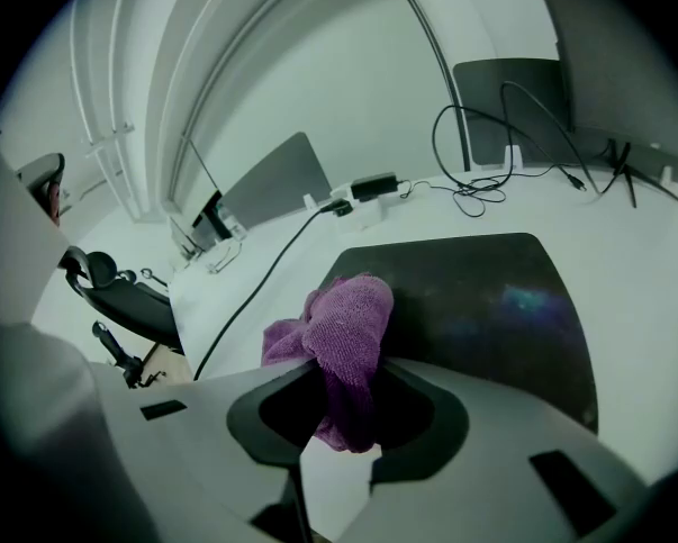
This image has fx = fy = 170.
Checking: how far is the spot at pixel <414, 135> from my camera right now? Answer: Roughly 19.5 inches from the viewpoint.
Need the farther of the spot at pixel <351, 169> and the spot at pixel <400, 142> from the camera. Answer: I think the spot at pixel <351, 169>.
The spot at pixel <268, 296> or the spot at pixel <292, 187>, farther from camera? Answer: The spot at pixel <292, 187>, it's more distant.
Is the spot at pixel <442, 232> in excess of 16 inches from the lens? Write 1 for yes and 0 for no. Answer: 0
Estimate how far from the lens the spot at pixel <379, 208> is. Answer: That's 11.6 inches.
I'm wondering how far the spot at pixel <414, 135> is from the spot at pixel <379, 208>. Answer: Straight line: 19.2 inches.
